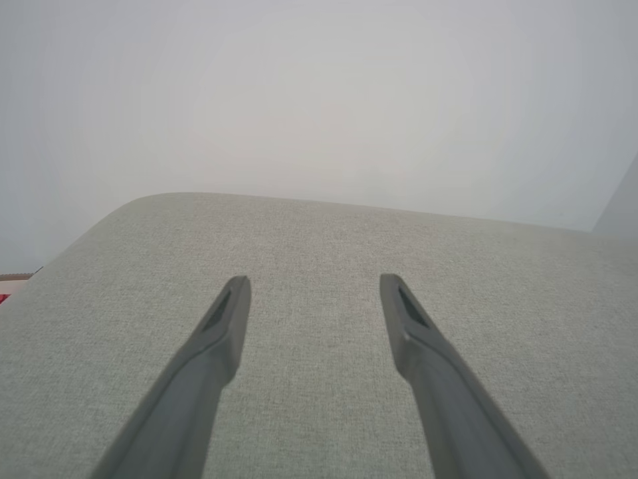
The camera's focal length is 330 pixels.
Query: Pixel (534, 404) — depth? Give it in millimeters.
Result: 226 mm
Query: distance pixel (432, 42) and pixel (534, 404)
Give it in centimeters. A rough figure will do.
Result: 54 cm
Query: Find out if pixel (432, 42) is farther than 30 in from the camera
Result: no
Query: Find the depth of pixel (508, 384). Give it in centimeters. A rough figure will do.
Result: 24 cm
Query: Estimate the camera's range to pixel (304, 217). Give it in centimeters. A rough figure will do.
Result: 42 cm
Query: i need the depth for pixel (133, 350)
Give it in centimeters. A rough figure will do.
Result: 24 cm
